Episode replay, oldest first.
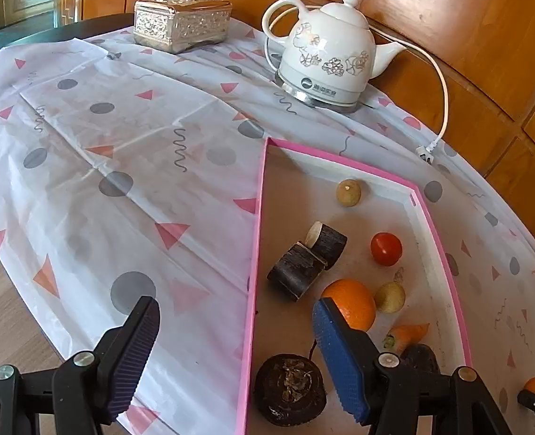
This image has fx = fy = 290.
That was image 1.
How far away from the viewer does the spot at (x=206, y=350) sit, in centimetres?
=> Around 16.5 centimeters
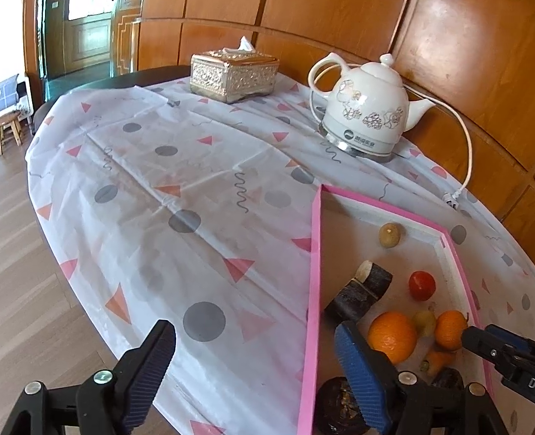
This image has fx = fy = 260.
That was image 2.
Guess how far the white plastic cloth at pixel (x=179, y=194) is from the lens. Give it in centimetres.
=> Around 27.0 centimeters
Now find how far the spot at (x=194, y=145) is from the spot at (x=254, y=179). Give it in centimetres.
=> Around 10.9 centimeters
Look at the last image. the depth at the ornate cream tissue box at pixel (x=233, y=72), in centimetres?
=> Around 46.4 centimeters
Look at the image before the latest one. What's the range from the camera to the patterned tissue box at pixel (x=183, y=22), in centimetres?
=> Around 41.6 centimeters
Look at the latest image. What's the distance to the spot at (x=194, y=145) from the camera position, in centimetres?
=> Around 35.5 centimeters
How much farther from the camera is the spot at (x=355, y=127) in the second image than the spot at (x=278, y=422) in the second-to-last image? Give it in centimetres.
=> 29.2 centimeters
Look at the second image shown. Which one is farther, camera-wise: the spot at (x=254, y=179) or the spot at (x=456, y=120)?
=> The spot at (x=456, y=120)
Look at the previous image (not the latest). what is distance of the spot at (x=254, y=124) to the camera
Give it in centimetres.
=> Around 33.8 centimeters
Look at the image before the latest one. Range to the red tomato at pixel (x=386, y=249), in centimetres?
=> Around 24.0 centimeters
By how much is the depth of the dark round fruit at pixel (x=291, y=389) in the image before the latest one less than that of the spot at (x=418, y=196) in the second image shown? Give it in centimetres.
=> 21.5 centimeters
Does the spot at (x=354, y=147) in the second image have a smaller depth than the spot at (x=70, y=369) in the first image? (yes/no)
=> No
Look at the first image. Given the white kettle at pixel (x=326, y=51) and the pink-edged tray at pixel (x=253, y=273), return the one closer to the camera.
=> The pink-edged tray
